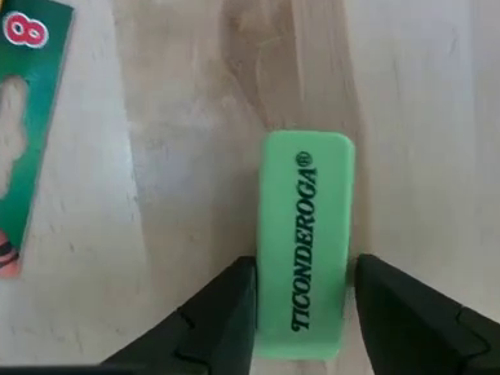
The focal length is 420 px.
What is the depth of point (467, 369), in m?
0.06
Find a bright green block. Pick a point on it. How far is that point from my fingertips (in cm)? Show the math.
Where the fingertips would meet: pixel (314, 279), depth ≈ 10.9 cm
Bright green block: pixel (304, 223), depth ≈ 10.0 cm
Forward = object depth − fingertip depth = 10.0 − 10.9 = -0.9 cm
Right of the fingertips ≈ -0.3 cm
Down from the fingertips ≈ -1.5 cm
Distance = √(forward² + right² + down²) = √((-0.9)² + (-0.3)² + (-1.5)²) = 1.8 cm
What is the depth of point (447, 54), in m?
0.11
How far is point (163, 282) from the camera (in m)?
0.11
